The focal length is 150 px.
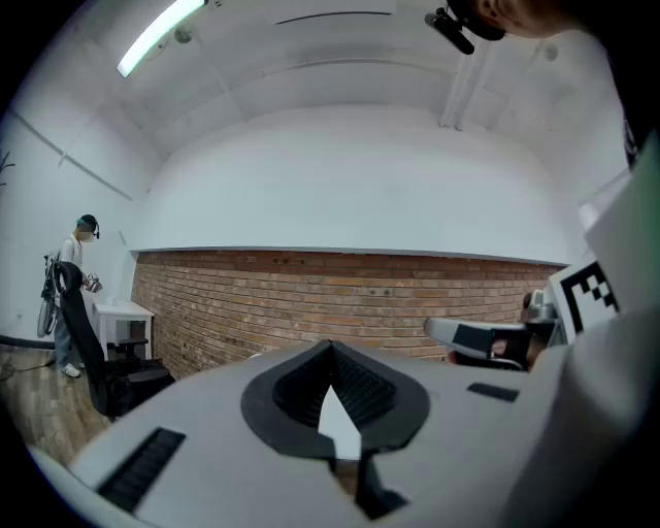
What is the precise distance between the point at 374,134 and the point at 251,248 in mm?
1263

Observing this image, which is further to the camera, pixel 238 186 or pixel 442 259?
pixel 238 186

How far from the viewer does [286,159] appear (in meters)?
1.066

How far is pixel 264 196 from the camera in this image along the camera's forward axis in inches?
39.29

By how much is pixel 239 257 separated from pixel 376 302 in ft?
3.327

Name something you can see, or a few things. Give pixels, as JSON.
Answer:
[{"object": "person", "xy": [71, 251]}]

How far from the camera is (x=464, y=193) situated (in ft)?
2.641

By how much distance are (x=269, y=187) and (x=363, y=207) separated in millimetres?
680

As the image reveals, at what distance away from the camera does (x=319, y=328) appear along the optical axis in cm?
89.3

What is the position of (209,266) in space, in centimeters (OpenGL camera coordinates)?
(-97.5, -1.9, -109.3)

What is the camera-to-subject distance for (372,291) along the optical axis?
914 mm

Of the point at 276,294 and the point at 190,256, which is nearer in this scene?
the point at 276,294

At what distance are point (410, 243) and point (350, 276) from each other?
1.332 ft

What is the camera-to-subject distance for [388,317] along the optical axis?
0.866m

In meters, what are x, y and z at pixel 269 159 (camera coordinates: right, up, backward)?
(-0.489, 0.864, -1.094)

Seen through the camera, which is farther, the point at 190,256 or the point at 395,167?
the point at 190,256

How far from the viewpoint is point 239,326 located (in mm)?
947

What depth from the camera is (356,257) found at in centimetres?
97.6
